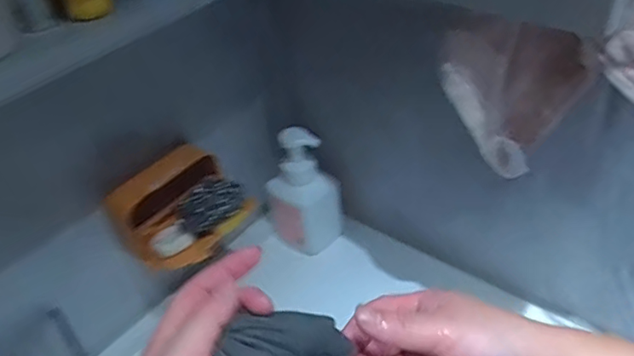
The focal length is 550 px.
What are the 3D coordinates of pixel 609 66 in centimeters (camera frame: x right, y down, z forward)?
(20.0, -7.6, 37.9)

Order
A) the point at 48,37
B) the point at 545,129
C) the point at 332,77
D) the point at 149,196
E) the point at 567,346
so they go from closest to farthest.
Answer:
the point at 567,346
the point at 48,37
the point at 545,129
the point at 149,196
the point at 332,77

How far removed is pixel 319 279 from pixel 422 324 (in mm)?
452

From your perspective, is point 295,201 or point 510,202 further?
point 295,201

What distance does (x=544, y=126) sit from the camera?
502 mm

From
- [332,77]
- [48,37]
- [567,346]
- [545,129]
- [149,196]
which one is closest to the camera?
[567,346]

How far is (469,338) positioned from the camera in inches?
11.84

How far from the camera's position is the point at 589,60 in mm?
406

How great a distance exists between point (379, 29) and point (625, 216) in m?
0.293

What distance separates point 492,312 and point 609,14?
0.668ft

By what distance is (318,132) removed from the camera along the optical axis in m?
0.730

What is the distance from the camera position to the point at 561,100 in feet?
1.526

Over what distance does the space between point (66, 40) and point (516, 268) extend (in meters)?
0.531

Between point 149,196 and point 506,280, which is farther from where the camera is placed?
point 506,280

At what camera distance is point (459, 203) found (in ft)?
2.154

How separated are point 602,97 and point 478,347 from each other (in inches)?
9.41

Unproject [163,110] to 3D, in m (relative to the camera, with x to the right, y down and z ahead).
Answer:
(-0.179, -0.079, 0.645)

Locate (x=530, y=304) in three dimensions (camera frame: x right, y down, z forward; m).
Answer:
(0.257, 0.152, 0.666)

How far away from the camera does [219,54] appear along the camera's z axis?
65.6cm

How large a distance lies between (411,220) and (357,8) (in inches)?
11.50

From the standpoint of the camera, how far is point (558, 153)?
51.0 cm

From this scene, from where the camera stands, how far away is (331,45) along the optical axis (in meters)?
0.638

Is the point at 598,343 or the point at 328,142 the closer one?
the point at 598,343
